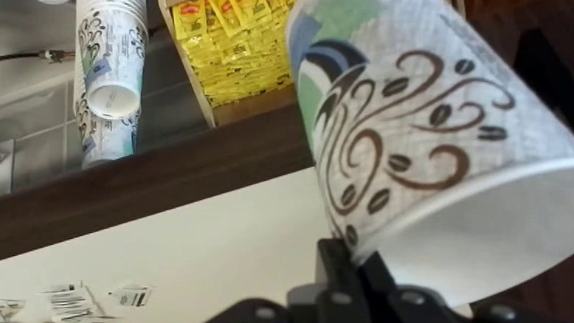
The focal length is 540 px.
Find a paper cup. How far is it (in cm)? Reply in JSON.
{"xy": [445, 186], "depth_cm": 12.8}
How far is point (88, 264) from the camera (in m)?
0.402
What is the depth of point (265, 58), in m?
0.682
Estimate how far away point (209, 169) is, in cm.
36.7
